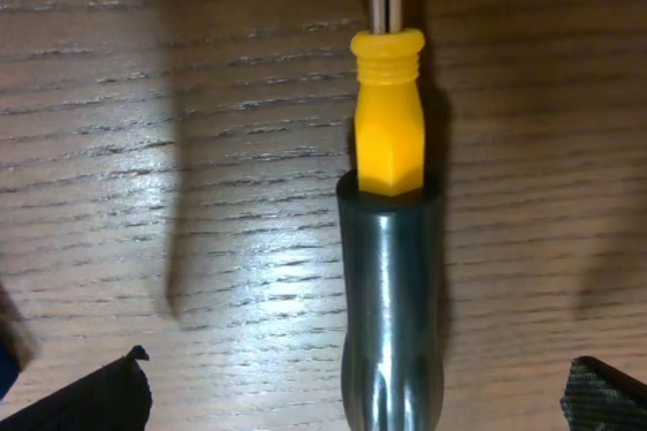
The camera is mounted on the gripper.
Tell me the gap between the fingertips and the screwdriver seen at [389, 302].
=> 2.8 cm from the fingertips.
